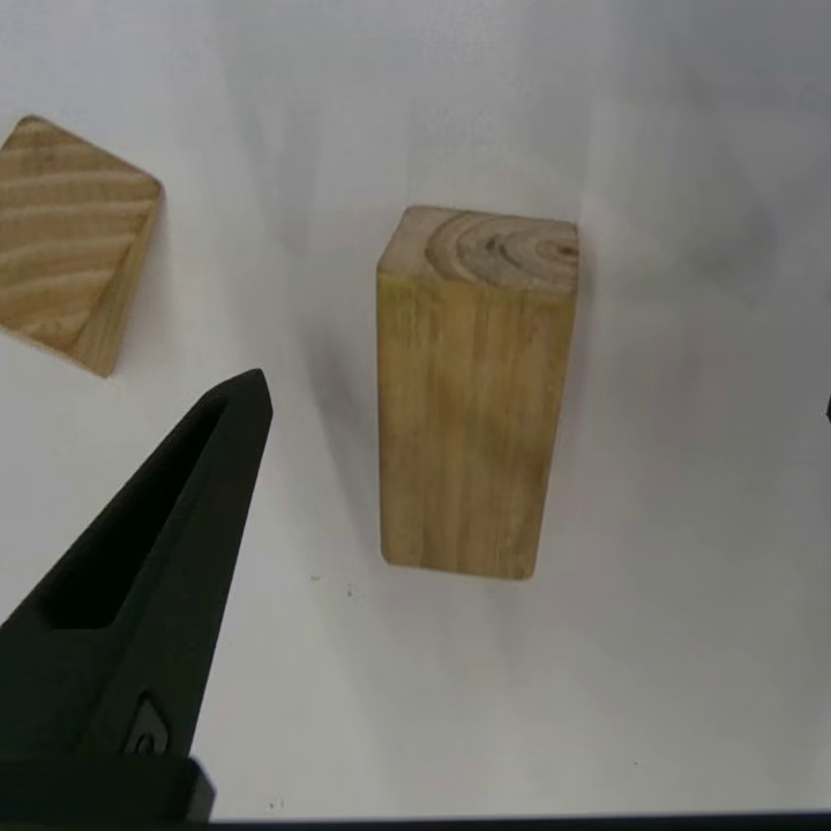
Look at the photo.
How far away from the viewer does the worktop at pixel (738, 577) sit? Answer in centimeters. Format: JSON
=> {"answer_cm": 17.8}
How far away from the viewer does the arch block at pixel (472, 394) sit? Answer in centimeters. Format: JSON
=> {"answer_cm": 11.5}
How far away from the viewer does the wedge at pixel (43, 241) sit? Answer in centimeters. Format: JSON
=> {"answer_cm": 12.4}
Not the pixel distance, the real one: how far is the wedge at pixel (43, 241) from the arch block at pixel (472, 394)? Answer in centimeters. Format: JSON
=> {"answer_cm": 7.8}
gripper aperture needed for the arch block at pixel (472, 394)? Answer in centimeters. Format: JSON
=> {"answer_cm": 2.9}
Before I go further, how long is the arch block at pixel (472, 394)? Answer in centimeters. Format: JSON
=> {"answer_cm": 6.4}
